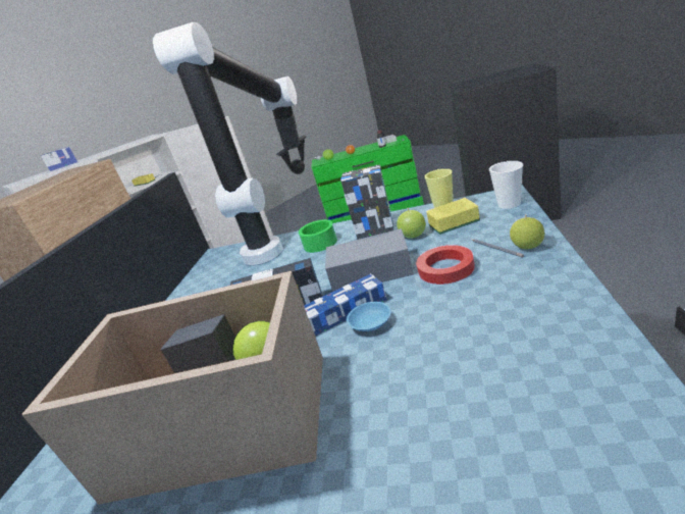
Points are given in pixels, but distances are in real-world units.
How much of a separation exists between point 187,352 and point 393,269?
0.42 metres

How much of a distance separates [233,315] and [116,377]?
0.19 meters

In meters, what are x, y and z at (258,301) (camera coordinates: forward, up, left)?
(0.657, -0.068, 0.127)

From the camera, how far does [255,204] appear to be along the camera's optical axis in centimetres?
106.2

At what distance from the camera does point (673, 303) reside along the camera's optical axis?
5.600 feet

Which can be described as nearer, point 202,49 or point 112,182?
point 202,49

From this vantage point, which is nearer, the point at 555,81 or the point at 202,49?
the point at 202,49

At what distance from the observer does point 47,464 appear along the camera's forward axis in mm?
674

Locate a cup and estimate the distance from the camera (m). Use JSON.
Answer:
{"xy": [508, 184], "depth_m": 0.988}

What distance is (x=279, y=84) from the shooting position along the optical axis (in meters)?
1.31

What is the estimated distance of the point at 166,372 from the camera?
0.72 m

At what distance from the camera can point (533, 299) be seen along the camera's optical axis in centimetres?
70.3

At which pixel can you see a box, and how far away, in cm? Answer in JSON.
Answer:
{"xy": [344, 303], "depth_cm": 78.0}

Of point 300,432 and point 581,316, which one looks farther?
point 581,316

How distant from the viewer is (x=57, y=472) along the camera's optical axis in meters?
0.65

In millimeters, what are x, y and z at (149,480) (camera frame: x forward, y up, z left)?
(558, -287, 247)

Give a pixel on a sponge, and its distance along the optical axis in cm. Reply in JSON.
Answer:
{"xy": [453, 215], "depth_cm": 98.6}

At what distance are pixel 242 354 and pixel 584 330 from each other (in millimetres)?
489

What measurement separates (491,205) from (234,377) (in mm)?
811

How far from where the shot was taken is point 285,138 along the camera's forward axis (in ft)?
4.72
